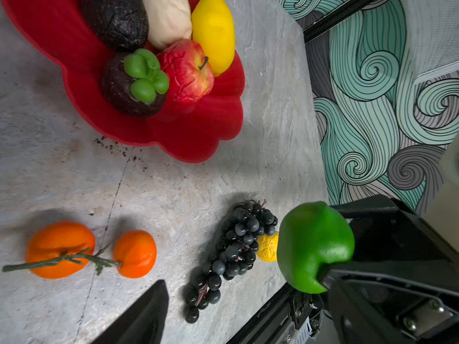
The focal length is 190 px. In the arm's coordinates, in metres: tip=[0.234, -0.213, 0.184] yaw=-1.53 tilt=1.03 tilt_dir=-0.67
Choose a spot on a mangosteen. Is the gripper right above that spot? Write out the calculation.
Mangosteen: pixel (132, 86)
Going straight down, the gripper lands at: (139, 259)
Gap right in the picture ≈ -0.032 m
Gap up in the picture ≈ 0.148 m
Picture right, in the arm's axes = (cos(yaw), sin(yaw)) = (cos(-1.53), sin(-1.53)) = (0.041, -0.999)
Picture up, in the arm's axes = (-sin(yaw), cos(yaw)) = (0.999, 0.041)
Move = gap right · picture right + gap up · picture up = -0.032 · (0.041, -0.999) + 0.148 · (0.999, 0.041) = (0.147, 0.038) m
Goal = tip + move = (0.234, -0.213) + (0.147, 0.038) = (0.381, -0.175) m
Distance to move = √(0.147² + 0.038²) = 0.152 m
Lined up (within 0.02 m)? 0.152 ≥ 0.02, so no
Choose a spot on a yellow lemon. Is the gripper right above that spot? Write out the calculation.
Yellow lemon: pixel (214, 32)
Going straight down, the gripper lands at: (139, 259)
Gap right in the picture ≈ 0.042 m
Gap up in the picture ≈ 0.251 m
Picture right, in the arm's axes = (cos(yaw), sin(yaw)) = (cos(-1.53), sin(-1.53)) = (0.041, -0.999)
Picture up, in the arm's axes = (-sin(yaw), cos(yaw)) = (0.999, 0.041)
Move = gap right · picture right + gap up · picture up = 0.042 · (0.041, -0.999) + 0.251 · (0.999, 0.041) = (0.252, -0.032) m
Goal = tip + move = (0.234, -0.213) + (0.252, -0.032) = (0.486, -0.245) m
Distance to move = √(0.252² + (-0.032)²) = 0.254 m
Lined up (within 0.02 m)? 0.254 ≥ 0.02, so no
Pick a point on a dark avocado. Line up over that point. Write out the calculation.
Dark avocado: pixel (117, 21)
Going straight down, the gripper lands at: (139, 259)
Gap right in the picture ≈ -0.051 m
Gap up in the picture ≈ 0.208 m
Picture right, in the arm's axes = (cos(yaw), sin(yaw)) = (cos(-1.53), sin(-1.53)) = (0.041, -0.999)
Picture up, in the arm's axes = (-sin(yaw), cos(yaw)) = (0.999, 0.041)
Move = gap right · picture right + gap up · picture up = -0.051 · (0.041, -0.999) + 0.208 · (0.999, 0.041) = (0.206, 0.059) m
Goal = tip + move = (0.234, -0.213) + (0.206, 0.059) = (0.440, -0.154) m
Distance to move = √(0.206² + 0.059²) = 0.214 m
Lined up before the move (within 0.02 m)? 0.214 ≥ 0.02, so no
